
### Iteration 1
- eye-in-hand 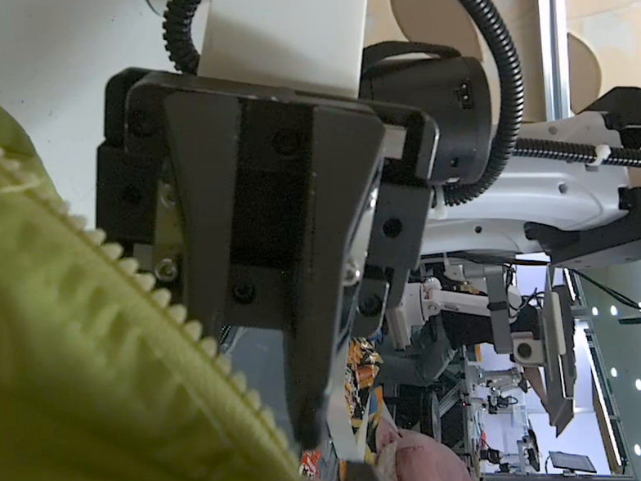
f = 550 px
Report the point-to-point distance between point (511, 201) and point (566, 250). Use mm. 92 mm.
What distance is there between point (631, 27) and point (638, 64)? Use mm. 50 mm.

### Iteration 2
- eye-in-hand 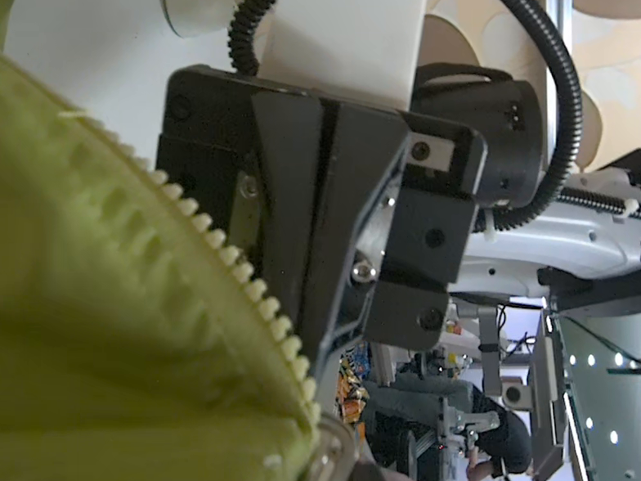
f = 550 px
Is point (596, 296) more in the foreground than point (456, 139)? No.
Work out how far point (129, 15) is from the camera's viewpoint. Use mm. 479 mm.
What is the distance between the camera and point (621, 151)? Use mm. 741 mm.

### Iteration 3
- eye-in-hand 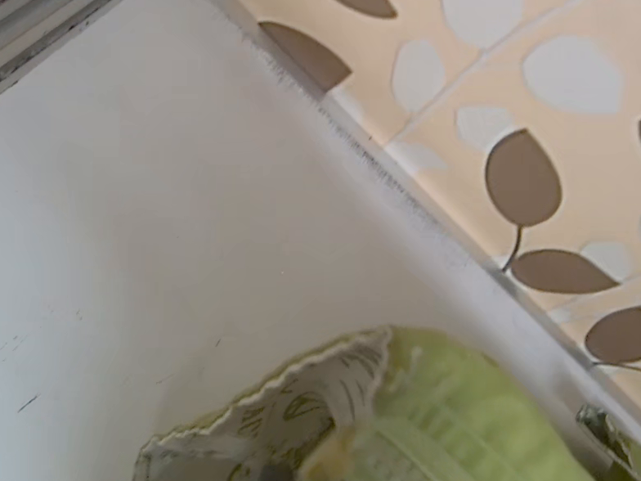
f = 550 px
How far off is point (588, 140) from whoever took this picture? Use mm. 488 mm.

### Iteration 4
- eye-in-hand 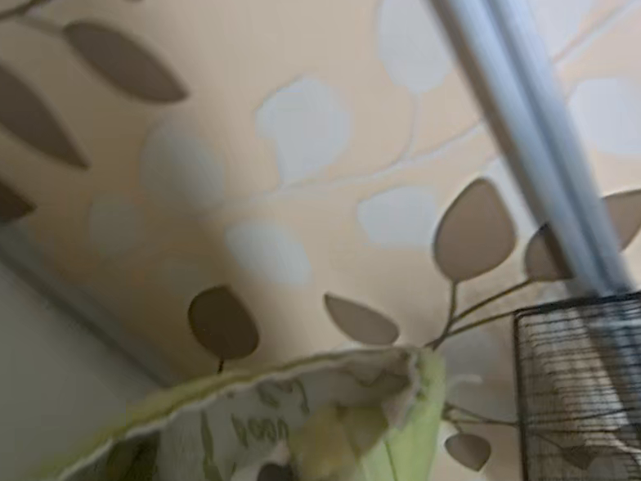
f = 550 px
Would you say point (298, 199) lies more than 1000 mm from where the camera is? No.

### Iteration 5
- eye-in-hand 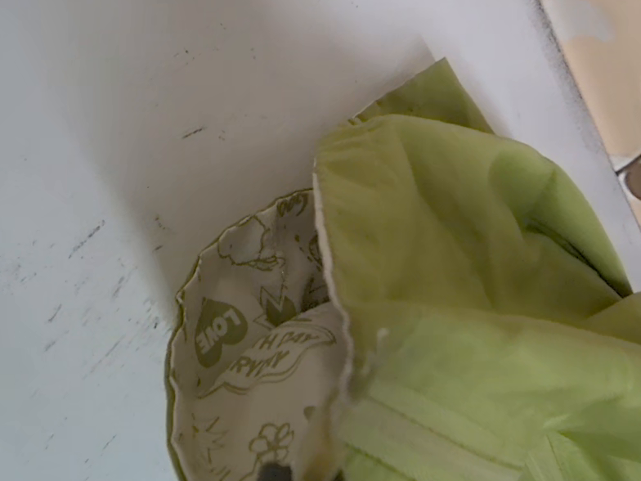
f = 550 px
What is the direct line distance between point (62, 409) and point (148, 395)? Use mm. 36 mm.

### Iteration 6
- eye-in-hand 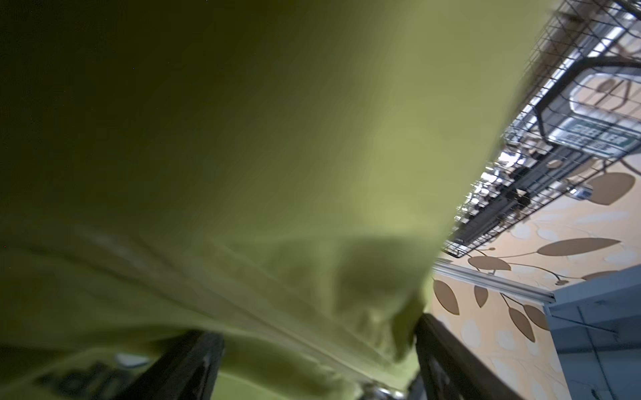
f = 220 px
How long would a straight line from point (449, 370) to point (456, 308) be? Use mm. 857 mm.
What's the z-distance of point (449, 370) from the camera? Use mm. 76 mm.
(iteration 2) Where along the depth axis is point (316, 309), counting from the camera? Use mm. 123 mm.
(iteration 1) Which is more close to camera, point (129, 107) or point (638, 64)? Point (129, 107).
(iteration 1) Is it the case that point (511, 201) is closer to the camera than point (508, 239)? Yes.
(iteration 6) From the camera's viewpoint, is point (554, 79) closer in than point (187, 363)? No.
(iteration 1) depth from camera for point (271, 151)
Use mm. 142 mm.
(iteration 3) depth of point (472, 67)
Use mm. 490 mm.
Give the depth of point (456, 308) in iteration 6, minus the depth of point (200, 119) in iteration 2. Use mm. 602 mm.
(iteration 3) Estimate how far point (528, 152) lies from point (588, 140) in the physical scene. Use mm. 53 mm.
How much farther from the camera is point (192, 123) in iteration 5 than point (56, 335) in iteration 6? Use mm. 189 mm.
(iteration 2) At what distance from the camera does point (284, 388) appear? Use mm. 91 mm.
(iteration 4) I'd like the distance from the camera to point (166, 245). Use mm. 478 mm.
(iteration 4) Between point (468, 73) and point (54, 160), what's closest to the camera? Point (468, 73).
